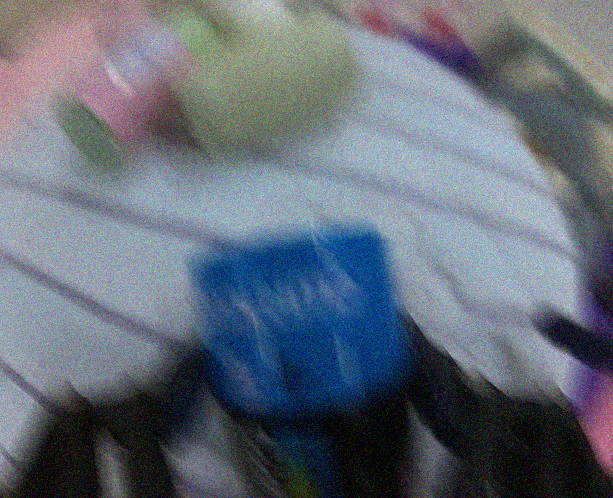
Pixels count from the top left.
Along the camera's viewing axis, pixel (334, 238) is 7 cm out.
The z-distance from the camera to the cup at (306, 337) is 7 cm.
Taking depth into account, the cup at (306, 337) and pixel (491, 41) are 96 cm apart.
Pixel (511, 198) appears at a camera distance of 20 cm.
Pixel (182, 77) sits 14 cm from the camera.
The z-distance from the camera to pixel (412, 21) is 89 cm.
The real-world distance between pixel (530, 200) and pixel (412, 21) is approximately 112 cm.
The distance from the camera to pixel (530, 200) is 20 cm.
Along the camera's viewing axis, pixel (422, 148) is 21 cm out.
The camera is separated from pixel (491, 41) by 59 cm.
